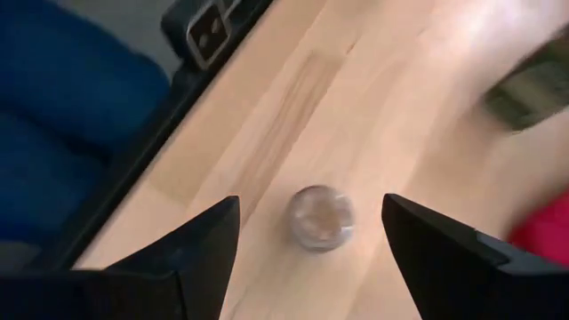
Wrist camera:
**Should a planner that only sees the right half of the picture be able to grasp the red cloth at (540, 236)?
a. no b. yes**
b

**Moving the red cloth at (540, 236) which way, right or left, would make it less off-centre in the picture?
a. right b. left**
b

